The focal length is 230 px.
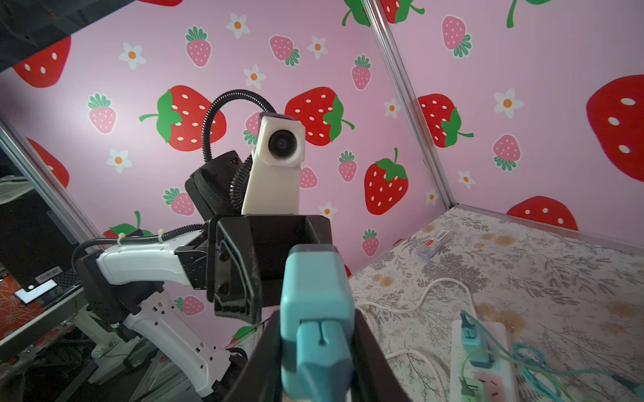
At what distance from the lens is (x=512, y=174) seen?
57.1 centimetres

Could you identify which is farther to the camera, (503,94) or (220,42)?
(220,42)

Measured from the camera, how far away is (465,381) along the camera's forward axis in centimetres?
27.1

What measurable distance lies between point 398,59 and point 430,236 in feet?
1.756

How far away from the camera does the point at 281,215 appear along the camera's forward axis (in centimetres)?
18.7

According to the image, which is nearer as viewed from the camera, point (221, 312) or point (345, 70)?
point (221, 312)

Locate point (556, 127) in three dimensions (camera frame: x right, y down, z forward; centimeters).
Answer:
(46.9, -12.5, 44.4)

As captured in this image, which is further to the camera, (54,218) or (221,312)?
(54,218)

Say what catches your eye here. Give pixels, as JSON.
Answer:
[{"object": "blue cable connector", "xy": [322, 347]}]

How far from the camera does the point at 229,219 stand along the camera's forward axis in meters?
0.164

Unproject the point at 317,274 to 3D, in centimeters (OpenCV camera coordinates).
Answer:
(0.0, 2.8, 8.6)

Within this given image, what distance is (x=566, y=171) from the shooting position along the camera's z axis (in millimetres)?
462

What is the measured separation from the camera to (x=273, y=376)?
61 millimetres

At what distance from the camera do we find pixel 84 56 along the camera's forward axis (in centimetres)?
58.2

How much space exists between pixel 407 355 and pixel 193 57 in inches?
33.75

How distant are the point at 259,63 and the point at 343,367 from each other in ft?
2.464

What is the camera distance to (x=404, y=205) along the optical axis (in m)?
0.821

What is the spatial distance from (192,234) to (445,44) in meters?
0.685
